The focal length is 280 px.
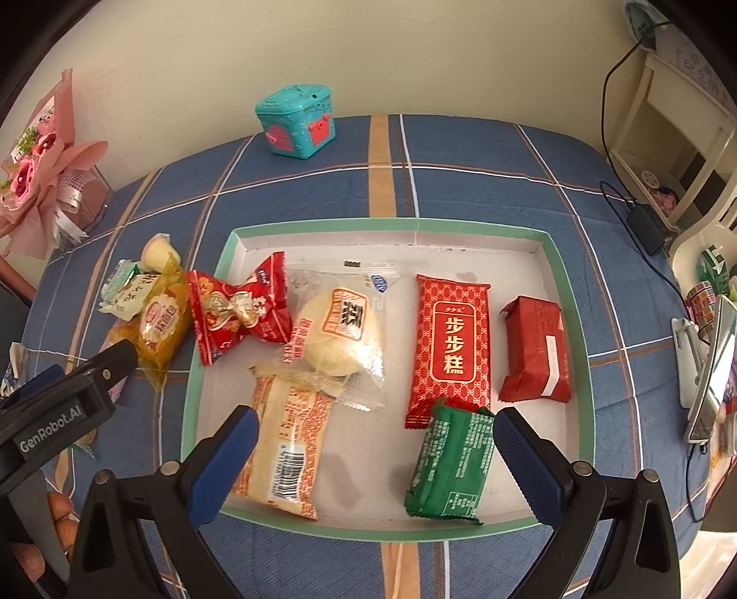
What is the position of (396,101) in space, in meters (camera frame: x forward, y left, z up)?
(0.354, -0.037, 0.362)

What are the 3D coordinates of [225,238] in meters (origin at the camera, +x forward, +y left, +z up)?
(0.262, 0.158, 0.091)

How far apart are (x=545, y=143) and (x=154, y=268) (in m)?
0.575

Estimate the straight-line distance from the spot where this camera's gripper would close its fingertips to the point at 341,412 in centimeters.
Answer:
7.1

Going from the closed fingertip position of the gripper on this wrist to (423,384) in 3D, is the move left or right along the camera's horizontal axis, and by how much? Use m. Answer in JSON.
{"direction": "right", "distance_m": 0.033}

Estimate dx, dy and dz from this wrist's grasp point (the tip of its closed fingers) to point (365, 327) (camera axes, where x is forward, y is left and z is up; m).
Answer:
(0.041, 0.006, 0.034)

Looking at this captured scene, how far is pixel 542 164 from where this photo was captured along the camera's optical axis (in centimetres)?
29.7

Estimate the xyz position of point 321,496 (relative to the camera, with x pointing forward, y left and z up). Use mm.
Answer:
(169, 36, -119)

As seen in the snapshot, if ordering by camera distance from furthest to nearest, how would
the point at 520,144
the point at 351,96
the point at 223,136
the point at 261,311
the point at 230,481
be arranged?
1. the point at 223,136
2. the point at 351,96
3. the point at 520,144
4. the point at 261,311
5. the point at 230,481

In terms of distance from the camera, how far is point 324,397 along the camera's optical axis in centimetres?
17.7

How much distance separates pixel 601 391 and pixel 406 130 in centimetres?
39.1

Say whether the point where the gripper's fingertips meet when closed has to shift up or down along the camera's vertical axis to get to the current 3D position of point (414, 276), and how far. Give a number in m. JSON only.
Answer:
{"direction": "up", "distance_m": 0.076}

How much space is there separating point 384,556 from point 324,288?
0.190 meters

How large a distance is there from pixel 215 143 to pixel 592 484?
0.621 metres

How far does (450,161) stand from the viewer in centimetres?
29.1

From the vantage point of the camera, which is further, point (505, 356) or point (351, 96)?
point (351, 96)

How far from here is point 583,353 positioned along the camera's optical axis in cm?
17.0

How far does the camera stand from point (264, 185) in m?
0.292

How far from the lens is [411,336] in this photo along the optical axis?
211mm

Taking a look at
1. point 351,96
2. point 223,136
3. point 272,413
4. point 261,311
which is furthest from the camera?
point 223,136

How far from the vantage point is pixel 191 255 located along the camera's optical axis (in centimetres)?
25.9

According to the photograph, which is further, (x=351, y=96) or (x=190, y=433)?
(x=351, y=96)

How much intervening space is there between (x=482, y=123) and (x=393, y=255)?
0.320 metres

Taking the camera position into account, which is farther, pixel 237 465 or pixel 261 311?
pixel 261 311

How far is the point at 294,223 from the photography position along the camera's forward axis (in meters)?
0.227

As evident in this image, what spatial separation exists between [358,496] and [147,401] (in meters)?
0.213

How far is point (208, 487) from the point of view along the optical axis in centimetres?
6.3
